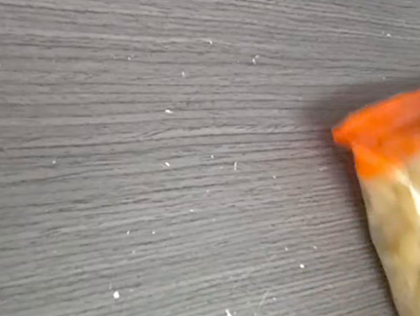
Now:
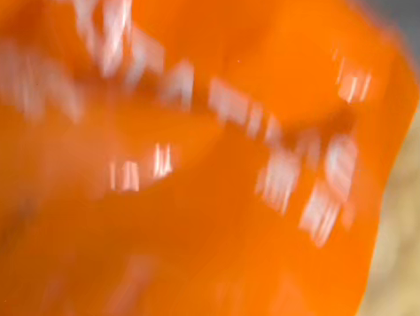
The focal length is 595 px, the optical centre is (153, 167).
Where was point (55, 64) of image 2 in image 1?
moved
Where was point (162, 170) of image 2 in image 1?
moved
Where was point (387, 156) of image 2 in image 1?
moved
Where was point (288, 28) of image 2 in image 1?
moved
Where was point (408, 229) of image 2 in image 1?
moved
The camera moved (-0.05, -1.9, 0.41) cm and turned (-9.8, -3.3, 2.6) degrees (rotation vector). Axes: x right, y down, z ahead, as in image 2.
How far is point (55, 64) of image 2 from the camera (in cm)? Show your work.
In image 1: it moved, so can't triangulate
Depth ≈ 16.0 cm
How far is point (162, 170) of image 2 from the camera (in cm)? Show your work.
In image 1: it moved, so can't triangulate
Depth ≈ 16.0 cm
